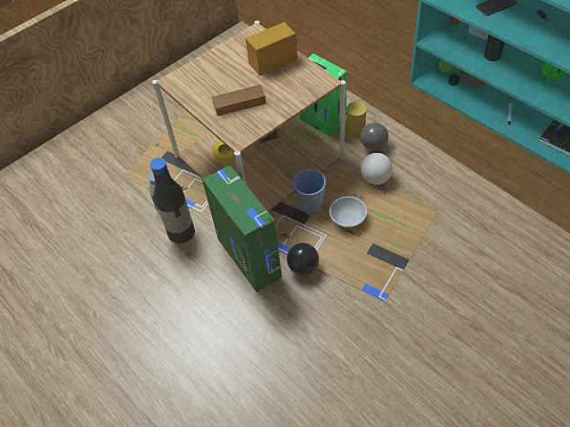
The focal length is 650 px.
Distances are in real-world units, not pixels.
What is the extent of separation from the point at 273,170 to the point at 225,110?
253 mm

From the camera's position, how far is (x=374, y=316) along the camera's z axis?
50.48 inches

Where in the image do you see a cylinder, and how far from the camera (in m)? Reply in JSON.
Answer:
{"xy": [355, 118], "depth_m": 1.514}

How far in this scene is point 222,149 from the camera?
1.559 metres

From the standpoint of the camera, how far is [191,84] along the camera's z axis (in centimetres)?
136.7

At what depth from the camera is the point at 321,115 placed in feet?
5.040

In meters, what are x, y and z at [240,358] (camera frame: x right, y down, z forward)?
(-0.084, 0.279, 1.248)

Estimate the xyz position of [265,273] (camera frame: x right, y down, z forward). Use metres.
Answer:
(-0.038, 0.120, 1.298)

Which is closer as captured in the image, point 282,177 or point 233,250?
point 233,250

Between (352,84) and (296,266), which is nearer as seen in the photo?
(296,266)

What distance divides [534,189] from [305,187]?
1290 millimetres

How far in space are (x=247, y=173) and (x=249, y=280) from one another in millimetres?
295

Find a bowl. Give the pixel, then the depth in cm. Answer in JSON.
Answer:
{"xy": [347, 212], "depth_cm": 143.0}

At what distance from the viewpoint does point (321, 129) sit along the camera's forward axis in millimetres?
1576

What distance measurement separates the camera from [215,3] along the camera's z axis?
5.880 ft

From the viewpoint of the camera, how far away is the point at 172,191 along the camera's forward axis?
129.5 centimetres

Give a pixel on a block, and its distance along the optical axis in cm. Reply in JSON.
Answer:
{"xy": [272, 48], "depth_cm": 133.0}

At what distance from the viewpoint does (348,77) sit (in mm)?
2813

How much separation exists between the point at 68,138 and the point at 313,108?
616mm
